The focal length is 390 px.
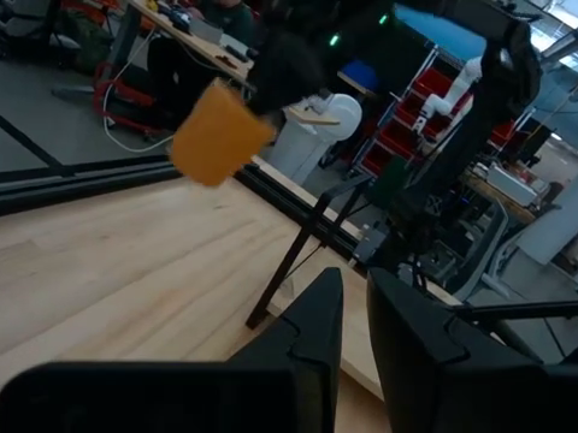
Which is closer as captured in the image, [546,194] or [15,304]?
[15,304]

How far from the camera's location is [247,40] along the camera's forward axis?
2.716 m

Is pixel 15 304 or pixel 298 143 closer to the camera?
pixel 15 304

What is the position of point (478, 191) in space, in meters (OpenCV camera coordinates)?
(1.113, -0.145, 2.198)

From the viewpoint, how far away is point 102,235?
0.450m

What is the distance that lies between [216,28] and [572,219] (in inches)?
170.07

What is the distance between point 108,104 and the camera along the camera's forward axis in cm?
254.0

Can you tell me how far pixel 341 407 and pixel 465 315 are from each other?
0.425 m

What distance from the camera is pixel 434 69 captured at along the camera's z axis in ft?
11.271

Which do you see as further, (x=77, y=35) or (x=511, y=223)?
(x=77, y=35)

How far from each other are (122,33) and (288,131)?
4.023ft

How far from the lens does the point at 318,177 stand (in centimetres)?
342.8

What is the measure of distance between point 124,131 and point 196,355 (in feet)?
8.388

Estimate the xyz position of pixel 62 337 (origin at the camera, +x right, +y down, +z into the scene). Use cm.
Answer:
(-18.1, 9.7, 32.5)

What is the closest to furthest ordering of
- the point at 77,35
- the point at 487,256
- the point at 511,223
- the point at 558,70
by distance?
the point at 487,256
the point at 511,223
the point at 77,35
the point at 558,70

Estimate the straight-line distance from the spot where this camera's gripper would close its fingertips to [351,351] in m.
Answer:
0.346

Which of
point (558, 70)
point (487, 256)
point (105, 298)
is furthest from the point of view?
point (558, 70)

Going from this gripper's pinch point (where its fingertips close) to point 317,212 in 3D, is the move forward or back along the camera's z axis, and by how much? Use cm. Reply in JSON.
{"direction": "forward", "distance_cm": 28.0}

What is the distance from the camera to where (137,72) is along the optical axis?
8.533 ft

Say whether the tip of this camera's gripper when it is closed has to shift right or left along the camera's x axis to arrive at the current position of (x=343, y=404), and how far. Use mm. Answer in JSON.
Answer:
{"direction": "right", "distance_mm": 41}

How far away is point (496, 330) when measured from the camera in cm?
72.2

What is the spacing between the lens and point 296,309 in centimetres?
7.6

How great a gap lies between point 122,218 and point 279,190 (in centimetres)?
36.1

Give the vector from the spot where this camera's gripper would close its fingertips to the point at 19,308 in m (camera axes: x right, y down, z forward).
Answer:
(-0.234, 0.054, 0.220)

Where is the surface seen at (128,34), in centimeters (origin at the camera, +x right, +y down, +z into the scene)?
(-102.9, -117.6, 259.9)

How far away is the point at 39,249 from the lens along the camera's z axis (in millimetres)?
387
